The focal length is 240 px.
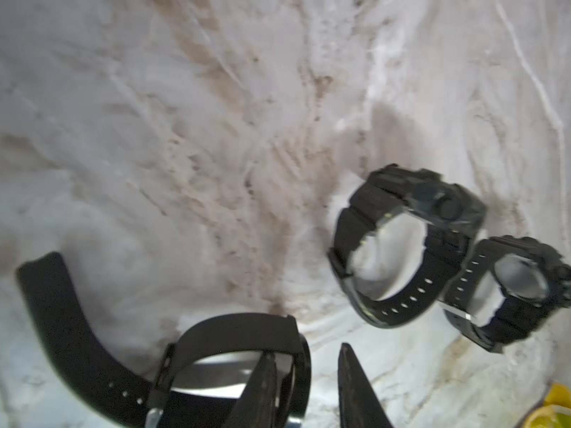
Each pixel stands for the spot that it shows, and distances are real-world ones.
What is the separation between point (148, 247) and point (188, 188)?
26 mm

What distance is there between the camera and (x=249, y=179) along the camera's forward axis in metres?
0.11

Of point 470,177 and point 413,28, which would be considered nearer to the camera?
point 413,28

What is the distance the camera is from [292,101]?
0.383ft

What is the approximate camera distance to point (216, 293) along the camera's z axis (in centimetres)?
11.0

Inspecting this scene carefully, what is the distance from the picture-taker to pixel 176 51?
98mm

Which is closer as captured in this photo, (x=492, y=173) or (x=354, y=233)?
(x=354, y=233)

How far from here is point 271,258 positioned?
0.389 feet

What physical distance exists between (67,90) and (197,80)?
0.137 feet

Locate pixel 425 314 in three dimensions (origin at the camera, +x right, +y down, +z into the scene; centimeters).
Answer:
(10.2, 6.8, 16.4)

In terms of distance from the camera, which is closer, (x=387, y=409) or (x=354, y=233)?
(x=354, y=233)

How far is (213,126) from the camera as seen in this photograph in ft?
0.34

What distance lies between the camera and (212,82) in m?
0.10

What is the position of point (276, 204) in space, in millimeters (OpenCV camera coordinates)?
(-4, -4, 117)

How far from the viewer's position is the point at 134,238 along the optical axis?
3.84 inches

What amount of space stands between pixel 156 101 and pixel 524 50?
0.27m

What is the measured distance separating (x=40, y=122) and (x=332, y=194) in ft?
0.38

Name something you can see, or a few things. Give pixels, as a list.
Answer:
- black watch (224, 330)
